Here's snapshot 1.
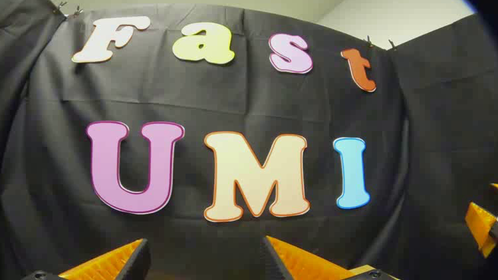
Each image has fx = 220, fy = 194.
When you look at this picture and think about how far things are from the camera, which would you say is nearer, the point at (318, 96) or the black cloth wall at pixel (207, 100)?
The black cloth wall at pixel (207, 100)
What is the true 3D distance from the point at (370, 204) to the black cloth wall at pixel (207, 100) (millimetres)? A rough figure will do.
688 mm
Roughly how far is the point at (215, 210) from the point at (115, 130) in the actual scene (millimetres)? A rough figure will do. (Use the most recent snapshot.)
406 mm
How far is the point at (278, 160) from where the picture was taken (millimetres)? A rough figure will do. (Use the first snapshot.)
633 mm
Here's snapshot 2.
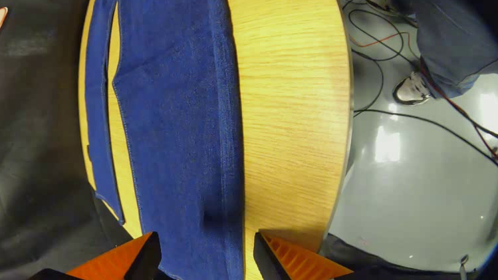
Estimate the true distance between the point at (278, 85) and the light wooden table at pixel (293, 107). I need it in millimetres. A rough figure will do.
16 mm
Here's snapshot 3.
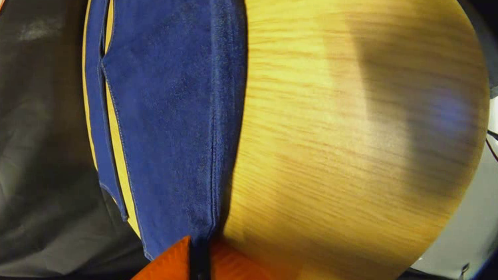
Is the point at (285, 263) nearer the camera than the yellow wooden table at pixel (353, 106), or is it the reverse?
The yellow wooden table at pixel (353, 106)
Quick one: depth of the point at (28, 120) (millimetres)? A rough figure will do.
362 mm
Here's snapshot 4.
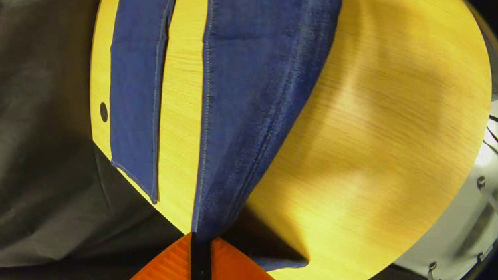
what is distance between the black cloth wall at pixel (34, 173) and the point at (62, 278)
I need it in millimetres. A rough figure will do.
396 mm
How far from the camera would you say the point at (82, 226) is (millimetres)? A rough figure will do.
524 mm
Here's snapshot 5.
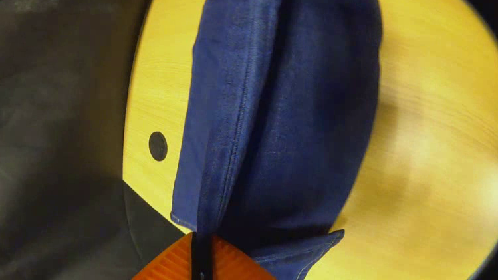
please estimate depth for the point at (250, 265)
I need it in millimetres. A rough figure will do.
92 mm
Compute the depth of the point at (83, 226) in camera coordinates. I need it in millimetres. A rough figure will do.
333 mm
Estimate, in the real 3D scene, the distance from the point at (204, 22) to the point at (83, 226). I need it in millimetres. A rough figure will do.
525 mm
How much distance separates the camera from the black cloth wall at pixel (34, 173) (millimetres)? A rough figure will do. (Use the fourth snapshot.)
363 mm
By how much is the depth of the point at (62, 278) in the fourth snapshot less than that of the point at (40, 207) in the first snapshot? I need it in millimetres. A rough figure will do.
108 mm
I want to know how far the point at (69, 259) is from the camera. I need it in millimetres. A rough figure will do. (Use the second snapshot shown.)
440 mm
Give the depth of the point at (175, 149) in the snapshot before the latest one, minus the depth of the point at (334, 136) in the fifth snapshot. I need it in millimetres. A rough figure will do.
107 mm
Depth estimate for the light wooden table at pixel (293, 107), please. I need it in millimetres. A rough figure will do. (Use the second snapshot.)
107 mm
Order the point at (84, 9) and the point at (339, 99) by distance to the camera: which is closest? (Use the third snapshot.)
The point at (339, 99)
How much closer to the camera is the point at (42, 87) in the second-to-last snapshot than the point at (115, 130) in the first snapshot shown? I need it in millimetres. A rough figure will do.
203 mm
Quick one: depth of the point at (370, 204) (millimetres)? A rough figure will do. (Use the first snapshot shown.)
647 mm
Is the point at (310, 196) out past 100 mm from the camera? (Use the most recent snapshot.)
Yes
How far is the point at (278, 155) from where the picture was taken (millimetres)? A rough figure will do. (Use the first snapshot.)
636 mm
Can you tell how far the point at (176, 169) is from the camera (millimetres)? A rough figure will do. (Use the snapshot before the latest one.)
308 mm
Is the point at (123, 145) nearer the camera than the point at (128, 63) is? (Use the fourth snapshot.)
No
